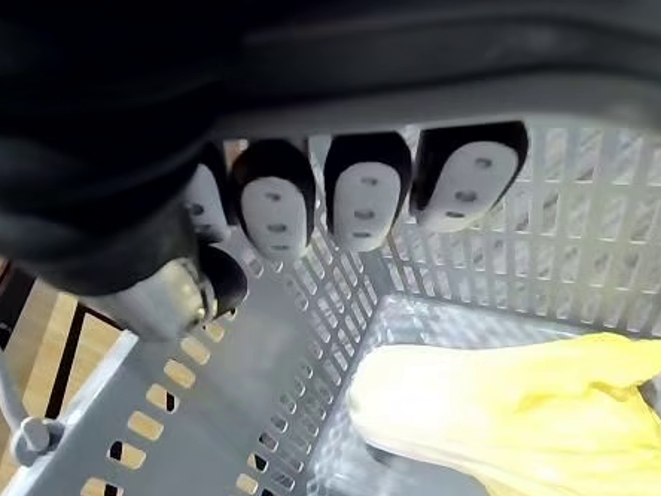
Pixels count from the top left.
1. I'd like to know which is nearer the camera: the spot at pixel (145, 398) or the spot at pixel (428, 148). Format: JSON
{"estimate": "spot at pixel (428, 148)"}
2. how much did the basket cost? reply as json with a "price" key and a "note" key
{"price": null, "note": "can't tell the price from the photo"}
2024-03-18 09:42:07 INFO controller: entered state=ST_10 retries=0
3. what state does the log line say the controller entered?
the log says it entered state ST_10.
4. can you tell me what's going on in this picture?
a black robot hand with pale fingertip pads is over a grey plastic basket with slotted sides. inside the basket is a white and yellow thing that looks a bit like a leafy cabbage. at the lower left there's a light brown surface with dark lines.
5. In this picture, how far from the camera is the spot at pixel (584, 191) in meters? Format: JSON
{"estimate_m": 0.24}
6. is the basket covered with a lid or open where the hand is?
it's open, with no lid in view.
